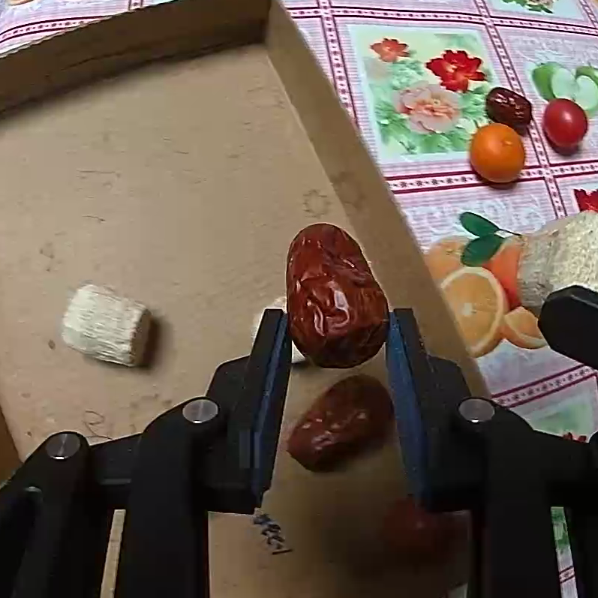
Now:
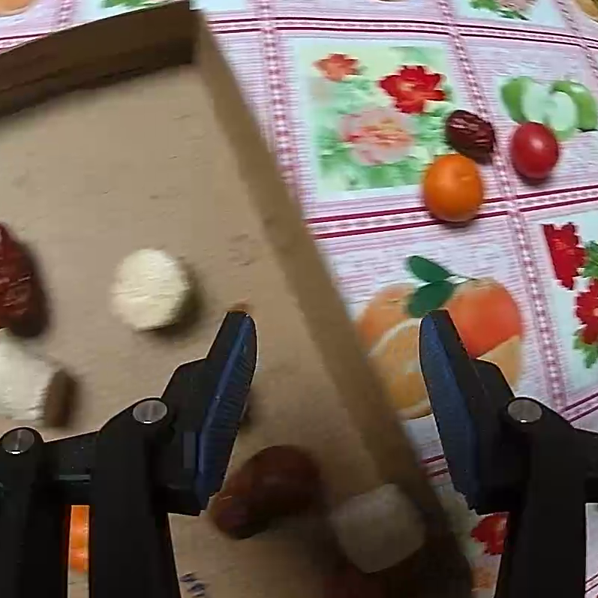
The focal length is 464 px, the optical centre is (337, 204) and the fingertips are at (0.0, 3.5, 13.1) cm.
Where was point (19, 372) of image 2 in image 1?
[108, 308]
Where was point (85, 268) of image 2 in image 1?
[164, 219]
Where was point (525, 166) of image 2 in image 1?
[558, 137]
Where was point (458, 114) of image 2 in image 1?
[498, 90]
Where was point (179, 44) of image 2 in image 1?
[250, 25]
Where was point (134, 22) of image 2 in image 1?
[213, 2]
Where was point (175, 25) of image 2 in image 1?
[248, 8]
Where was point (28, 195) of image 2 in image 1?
[107, 155]
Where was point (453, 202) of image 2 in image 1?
[499, 165]
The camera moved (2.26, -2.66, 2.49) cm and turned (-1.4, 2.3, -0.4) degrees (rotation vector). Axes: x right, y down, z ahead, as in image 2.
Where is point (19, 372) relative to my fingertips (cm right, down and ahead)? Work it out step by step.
Same point in image 1: (108, 308)
Lens distortion: too large to triangulate
Depth ≈ 13.4 cm
Right of the camera ≈ -11.8 cm
Down from the camera ≈ 6.2 cm
From the fingertips = (right, down, depth) − fingertips = (-11.8, 6.2, 13.4) − (0.0, 3.5, 13.1) = (-11.8, 2.7, 0.3) cm
Between the fingers? no
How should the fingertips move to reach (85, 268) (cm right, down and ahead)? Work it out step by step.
Same point in image 1: (164, 219)
Lens distortion: too large to triangulate
Depth ≈ 18.0 cm
Right of the camera ≈ -11.0 cm
Down from the camera ≈ 2.8 cm
From the fingertips = (right, down, depth) − fingertips = (-11.0, 2.8, 18.0) − (0.0, 3.5, 13.1) = (-11.0, -0.7, 4.9) cm
Between the fingers? no
